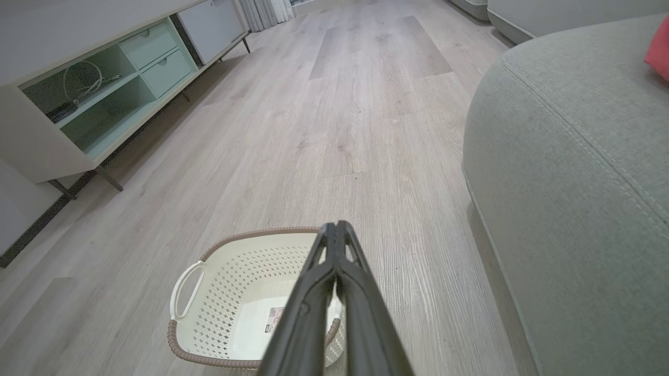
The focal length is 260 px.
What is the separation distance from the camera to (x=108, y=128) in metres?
1.310

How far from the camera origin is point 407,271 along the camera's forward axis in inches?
22.42

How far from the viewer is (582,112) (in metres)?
0.264

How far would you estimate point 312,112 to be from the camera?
49.91 inches

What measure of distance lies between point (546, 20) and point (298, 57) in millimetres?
1633

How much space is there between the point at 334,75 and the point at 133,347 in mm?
1505

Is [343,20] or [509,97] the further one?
[343,20]

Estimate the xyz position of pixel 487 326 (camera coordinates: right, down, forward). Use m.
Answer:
(0.272, 0.242, 0.459)

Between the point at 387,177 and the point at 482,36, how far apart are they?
1.192 meters

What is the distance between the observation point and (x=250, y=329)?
1.827 feet

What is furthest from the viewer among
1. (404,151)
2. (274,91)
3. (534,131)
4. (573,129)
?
(274,91)

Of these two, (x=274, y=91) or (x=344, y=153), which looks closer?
(x=344, y=153)

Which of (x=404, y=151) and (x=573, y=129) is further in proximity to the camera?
(x=404, y=151)

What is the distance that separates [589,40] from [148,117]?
1.657m

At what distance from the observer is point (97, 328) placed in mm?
682

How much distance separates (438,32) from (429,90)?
800 mm

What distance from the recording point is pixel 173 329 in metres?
0.437

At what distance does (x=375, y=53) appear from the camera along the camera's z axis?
166.0cm

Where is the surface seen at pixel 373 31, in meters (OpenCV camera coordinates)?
(0.316, -1.255, 2.060)

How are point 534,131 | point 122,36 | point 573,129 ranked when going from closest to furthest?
point 573,129 < point 534,131 < point 122,36

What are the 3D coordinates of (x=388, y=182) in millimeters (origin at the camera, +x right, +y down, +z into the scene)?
(162, -20, 785)

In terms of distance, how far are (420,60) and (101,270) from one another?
5.443 ft

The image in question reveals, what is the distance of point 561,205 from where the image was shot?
0.256m
